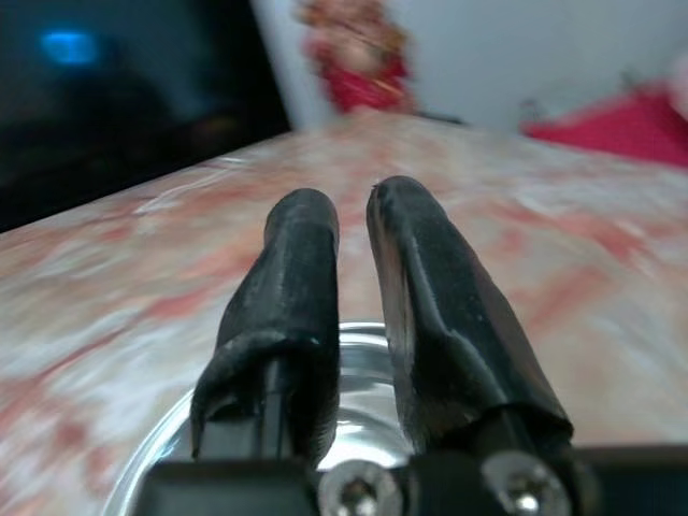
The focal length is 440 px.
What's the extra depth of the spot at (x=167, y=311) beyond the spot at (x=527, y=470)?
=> 33.9 cm.
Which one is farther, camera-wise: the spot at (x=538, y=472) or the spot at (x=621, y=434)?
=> The spot at (x=621, y=434).
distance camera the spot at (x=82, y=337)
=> 39.1 cm.
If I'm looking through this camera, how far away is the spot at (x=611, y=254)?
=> 32.3 cm.
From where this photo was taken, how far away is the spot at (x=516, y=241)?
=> 36.3 cm.
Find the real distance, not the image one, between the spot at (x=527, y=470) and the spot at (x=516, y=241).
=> 32.6 cm.
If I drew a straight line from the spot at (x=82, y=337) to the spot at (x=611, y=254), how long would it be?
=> 44.7 cm.
